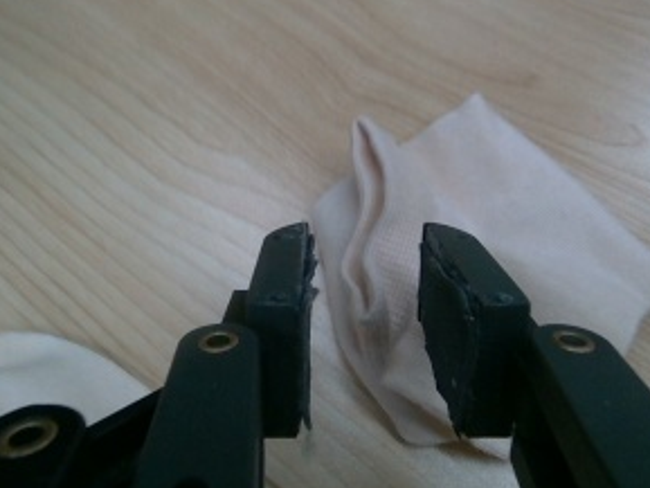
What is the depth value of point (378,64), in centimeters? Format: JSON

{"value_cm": 18.3}

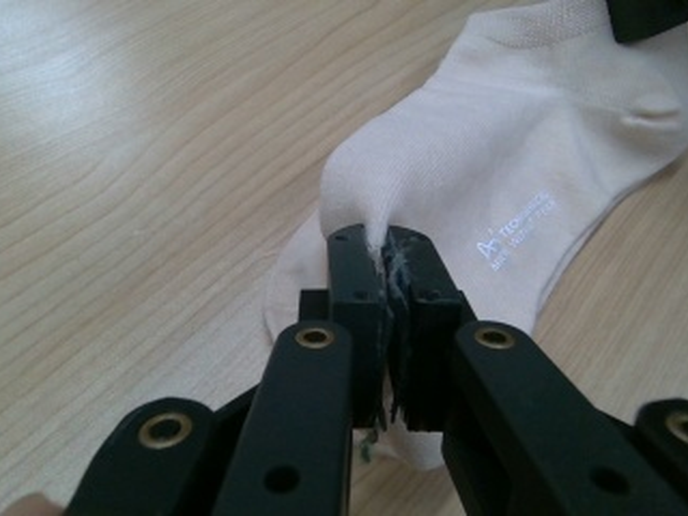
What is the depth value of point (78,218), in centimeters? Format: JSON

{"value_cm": 15.3}

